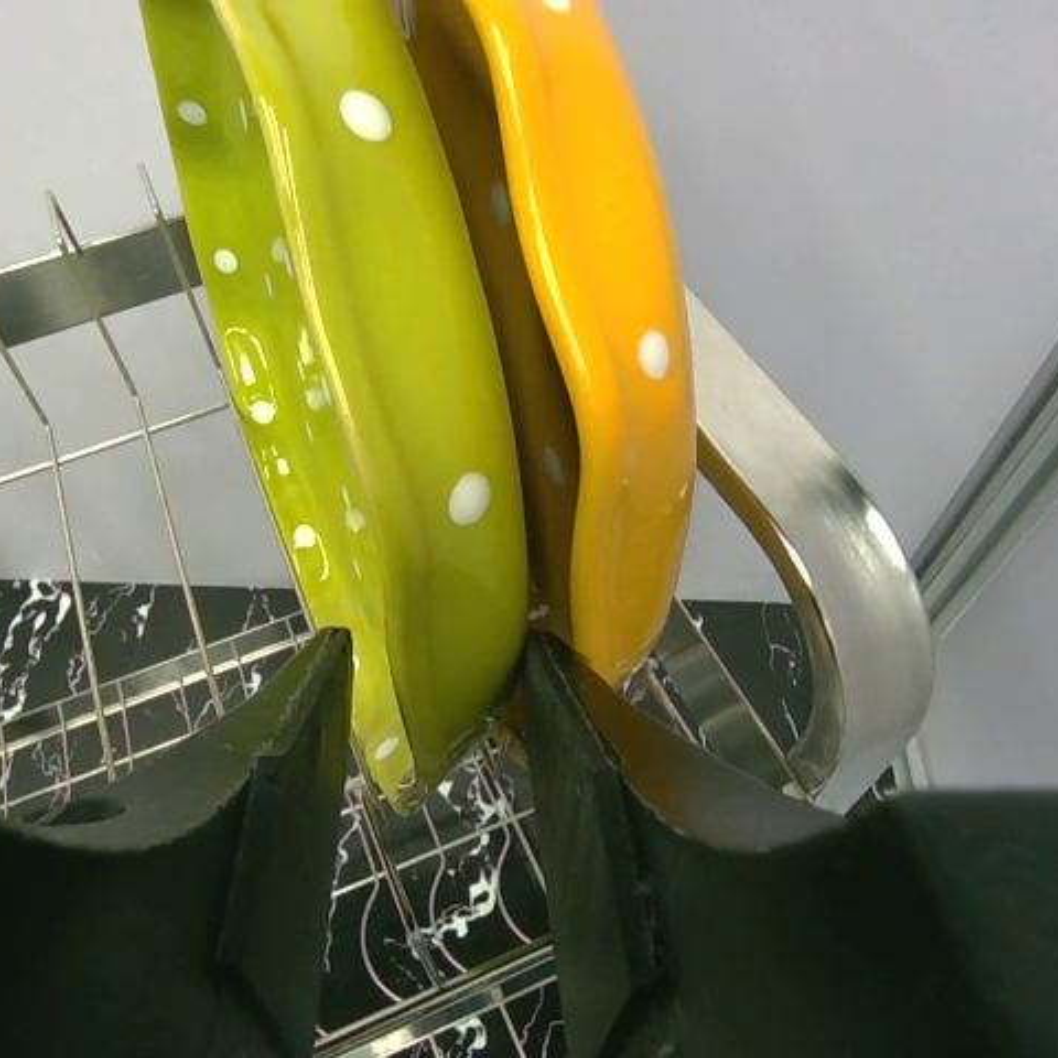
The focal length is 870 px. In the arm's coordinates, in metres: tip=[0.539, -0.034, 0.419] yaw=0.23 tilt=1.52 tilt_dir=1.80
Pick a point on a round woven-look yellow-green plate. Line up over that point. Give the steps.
Round woven-look yellow-green plate: pixel (320, 203)
Spot straight below the gripper: (434, 650)
Offset right in the image ≈ -0.006 m
Offset up in the image ≈ 0.009 m
Image right, in the arm's axes = (cos(yaw), sin(yaw)) = (cos(0.23), sin(0.23)) = (0.974, 0.228)
Image up, in the arm's axes = (-sin(yaw), cos(yaw)) = (-0.228, 0.974)
Move = offset right * image right + offset up * image up = -0.006 * (0.974, 0.228) + 0.009 * (-0.228, 0.974) = (-0.008, 0.007) m
Goal = tip + move = (0.539, -0.034) + (-0.008, 0.007) = (0.531, -0.027) m
Distance to move = sqrt((-0.008)^2 + 0.007^2) = 0.011 m
Already lined up (within 0.02 m)? 0.011 < 0.02, so yes
